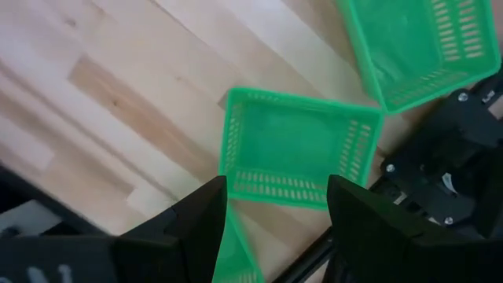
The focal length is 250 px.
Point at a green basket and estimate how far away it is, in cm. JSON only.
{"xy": [299, 138], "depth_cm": 31.4}
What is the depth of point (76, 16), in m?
0.278
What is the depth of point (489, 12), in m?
0.222
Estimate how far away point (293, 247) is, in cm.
35.5
